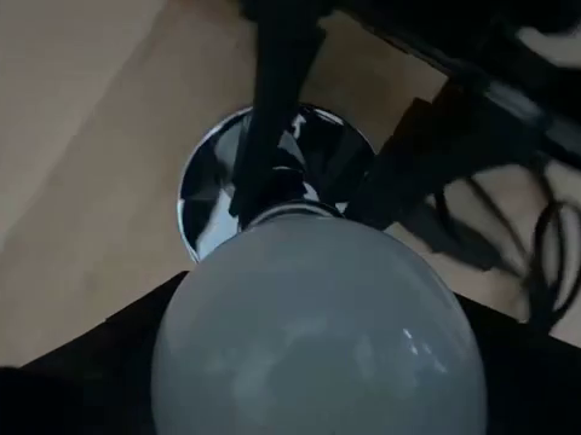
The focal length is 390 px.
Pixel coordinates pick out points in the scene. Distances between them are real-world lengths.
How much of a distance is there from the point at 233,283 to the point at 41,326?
0.16m

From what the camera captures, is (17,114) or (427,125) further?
(17,114)

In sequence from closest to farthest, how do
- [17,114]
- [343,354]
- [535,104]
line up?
[343,354], [535,104], [17,114]

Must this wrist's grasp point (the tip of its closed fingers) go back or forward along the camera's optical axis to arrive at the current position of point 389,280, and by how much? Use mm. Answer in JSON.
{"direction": "back", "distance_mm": 42}

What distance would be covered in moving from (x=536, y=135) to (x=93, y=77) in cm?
16.7

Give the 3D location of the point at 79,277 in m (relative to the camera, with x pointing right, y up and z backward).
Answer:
(-0.100, -0.028, -0.179)

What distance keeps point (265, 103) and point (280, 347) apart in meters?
0.08

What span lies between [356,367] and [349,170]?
12.6 cm

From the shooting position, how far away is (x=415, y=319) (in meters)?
0.07

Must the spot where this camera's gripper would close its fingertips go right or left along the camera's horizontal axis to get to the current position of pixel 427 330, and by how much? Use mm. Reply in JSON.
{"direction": "right", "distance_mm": 20}

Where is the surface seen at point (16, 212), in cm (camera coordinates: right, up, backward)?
(-12.3, 0.2, -16.7)

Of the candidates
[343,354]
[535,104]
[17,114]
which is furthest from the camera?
[17,114]

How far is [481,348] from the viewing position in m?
0.07

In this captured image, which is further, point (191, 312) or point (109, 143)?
point (109, 143)

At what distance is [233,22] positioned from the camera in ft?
0.56

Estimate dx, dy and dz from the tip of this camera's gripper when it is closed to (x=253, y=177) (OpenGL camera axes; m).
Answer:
(-0.016, 0.034, -0.032)

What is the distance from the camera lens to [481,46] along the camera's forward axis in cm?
11.3

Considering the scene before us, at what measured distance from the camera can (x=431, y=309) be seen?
6.8 cm

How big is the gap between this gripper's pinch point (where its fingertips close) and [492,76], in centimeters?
8.1

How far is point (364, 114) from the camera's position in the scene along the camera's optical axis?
0.19 meters

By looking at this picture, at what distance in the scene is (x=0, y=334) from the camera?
0.586 ft

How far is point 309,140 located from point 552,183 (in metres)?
0.14

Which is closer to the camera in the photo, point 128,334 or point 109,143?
point 128,334

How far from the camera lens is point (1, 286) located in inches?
6.82

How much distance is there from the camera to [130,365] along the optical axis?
0.206 ft

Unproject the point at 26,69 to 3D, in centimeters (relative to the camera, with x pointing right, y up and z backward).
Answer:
(-11.4, 6.4, -16.1)

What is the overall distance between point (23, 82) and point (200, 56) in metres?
0.08
